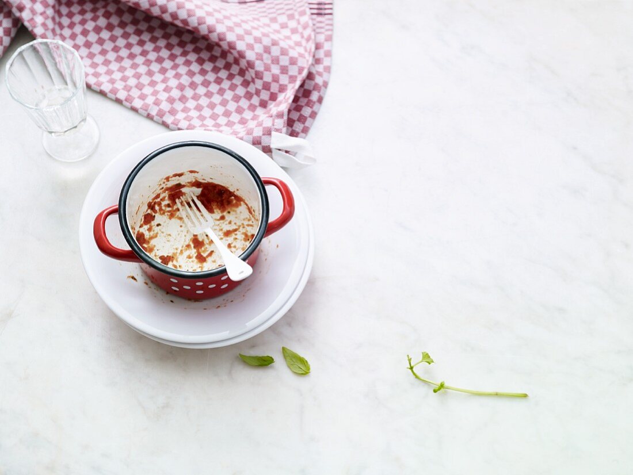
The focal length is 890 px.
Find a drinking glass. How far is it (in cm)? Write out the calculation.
Position in the image: (54, 96)
Edges: (30, 42), (81, 159)
Span in pixels = sqrt((81 - 30)^2 + (159 - 42)^2) = 128 px
Real span: about 12.0 cm
Depth = focal length * real span / span in pixels = 890 * 12.0 / 128 = 83.4 cm
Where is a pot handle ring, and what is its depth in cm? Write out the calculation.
Position in the image: (286, 208)
Edges: (279, 229), (281, 180)
Span in pixels = sqrt((281 - 279)^2 + (229 - 180)^2) = 49 px
Real span: about 3.9 cm
Depth = focal length * real span / span in pixels = 890 * 3.9 / 49 = 70.8 cm
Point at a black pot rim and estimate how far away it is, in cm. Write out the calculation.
Position in the image: (175, 271)
Edges: (121, 226), (266, 196)
Span in pixels = sqrt((266 - 121)^2 + (226 - 196)^2) = 148 px
Real span: about 11.8 cm
Depth = focal length * real span / span in pixels = 890 * 11.8 / 148 = 71.0 cm
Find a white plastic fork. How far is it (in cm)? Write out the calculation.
Position in the image: (206, 227)
Edges: (182, 198), (245, 278)
Span in pixels = sqrt((245 - 182)^2 + (278 - 198)^2) = 102 px
Real span: about 9.0 cm
Depth = focal length * real span / span in pixels = 890 * 9.0 / 102 = 78.5 cm
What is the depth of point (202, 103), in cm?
87.9
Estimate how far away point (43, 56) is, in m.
0.843
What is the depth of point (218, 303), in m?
0.768
